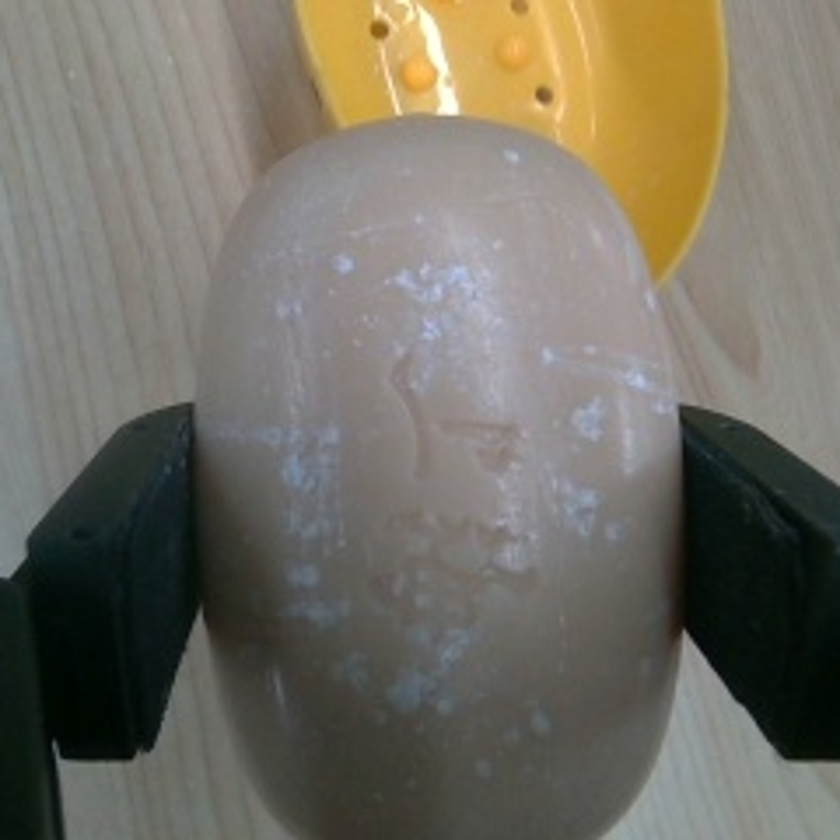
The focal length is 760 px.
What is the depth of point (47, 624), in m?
0.065
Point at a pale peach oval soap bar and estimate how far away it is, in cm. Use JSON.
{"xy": [439, 428], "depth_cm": 6.9}
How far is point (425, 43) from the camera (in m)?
0.178
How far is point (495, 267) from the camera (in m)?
0.071
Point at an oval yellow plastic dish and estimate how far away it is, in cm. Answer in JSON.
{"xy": [596, 71], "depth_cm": 16.7}
